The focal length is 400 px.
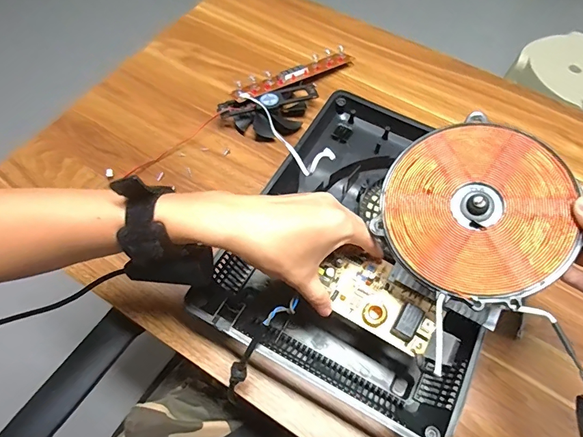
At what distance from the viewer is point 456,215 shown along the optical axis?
33.8 cm

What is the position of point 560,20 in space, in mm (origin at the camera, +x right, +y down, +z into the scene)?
(1369, -1006, 2042)

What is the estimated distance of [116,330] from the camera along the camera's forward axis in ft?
1.708

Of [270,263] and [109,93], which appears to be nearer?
[270,263]

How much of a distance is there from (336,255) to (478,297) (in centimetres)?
13.3

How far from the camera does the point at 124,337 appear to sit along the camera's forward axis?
520 mm

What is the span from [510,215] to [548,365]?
199mm

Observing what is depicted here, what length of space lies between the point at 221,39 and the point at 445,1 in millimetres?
1953

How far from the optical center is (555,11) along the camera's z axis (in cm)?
204.9

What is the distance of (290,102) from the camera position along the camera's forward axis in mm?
577

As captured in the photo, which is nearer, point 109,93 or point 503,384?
point 503,384

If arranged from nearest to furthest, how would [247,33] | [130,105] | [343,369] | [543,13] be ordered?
1. [343,369]
2. [130,105]
3. [247,33]
4. [543,13]

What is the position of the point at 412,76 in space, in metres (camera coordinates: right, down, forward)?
(0.190, -0.223, 0.632)

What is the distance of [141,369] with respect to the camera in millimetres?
1081

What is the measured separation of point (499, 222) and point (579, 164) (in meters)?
0.330

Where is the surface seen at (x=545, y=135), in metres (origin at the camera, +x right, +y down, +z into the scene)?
(0.364, -0.118, 0.571)

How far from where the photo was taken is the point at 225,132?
0.569 m

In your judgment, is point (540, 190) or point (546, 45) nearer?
point (540, 190)

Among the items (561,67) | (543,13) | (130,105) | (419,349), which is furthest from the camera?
(543,13)

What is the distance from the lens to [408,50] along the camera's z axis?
65.2 centimetres

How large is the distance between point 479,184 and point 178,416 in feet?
1.460

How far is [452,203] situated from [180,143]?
1.218 feet

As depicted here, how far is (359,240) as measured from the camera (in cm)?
34.7
